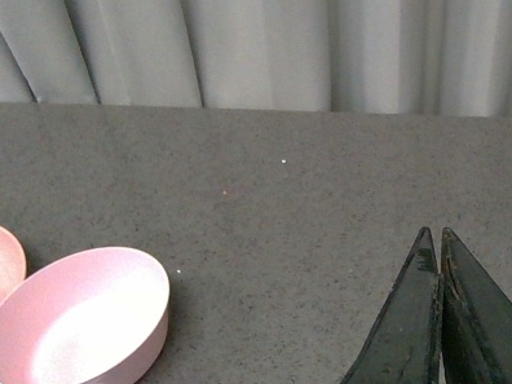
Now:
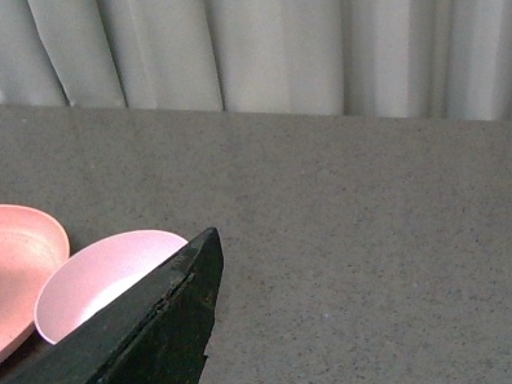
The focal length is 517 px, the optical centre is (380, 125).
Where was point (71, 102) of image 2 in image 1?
[38, 98]
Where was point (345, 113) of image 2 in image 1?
[333, 109]
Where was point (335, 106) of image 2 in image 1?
[322, 102]
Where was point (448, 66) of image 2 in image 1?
[441, 59]
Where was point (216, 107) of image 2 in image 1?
[194, 104]
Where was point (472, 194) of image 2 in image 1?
[468, 199]
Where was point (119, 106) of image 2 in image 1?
[90, 102]
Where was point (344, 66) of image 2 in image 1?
[331, 60]
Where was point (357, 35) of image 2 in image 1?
[344, 27]
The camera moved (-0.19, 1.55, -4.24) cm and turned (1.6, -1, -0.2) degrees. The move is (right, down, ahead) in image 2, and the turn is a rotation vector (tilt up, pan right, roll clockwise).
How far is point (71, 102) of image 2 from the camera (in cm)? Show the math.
Same point in image 1: (38, 98)
Lens distortion: small
Without the rotation = (38, 98) rotated by (-1.6, 1, 0.2) degrees = (51, 112)
Parallax in x = 51 - 71 = -20 px
Pixels from centre = 51 - 380 = -329 px
Depth = (focal length · move right - pixels from centre · move ahead) / parallax = (517 · (-0.19) - (-329) · (-4.24)) / (-20) = (-98.23 - 1394.96) / (-20) = -1493.19 / (-20) = 74.7 cm
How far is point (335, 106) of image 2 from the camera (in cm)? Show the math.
Same point in image 1: (322, 102)
Lens distortion: small
Without the rotation = (322, 102) rotated by (-1.6, 1, 0.2) degrees = (331, 116)
Parallax in y = 116 - 106 = 10 px
Pixels from centre = 116 - 125 = -9 px
Depth = (focal length · move down - pixels from centre · move ahead) / parallax = (517 · 1.55 - (-9) · (-4.24)) / 10 = (801.35 - 38.16) / 10 = 763.19 / 10 = 76.3 cm
